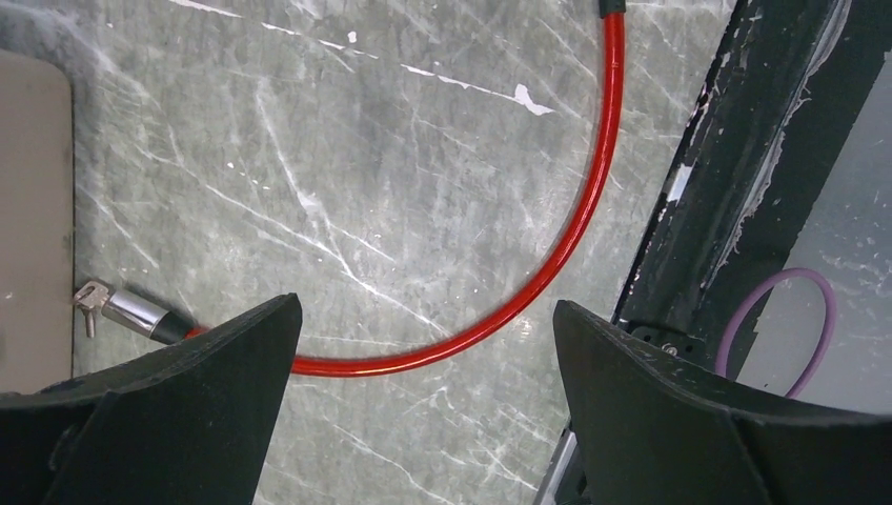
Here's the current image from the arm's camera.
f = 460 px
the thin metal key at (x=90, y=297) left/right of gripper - Left
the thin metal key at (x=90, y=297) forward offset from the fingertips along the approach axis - 11.4cm
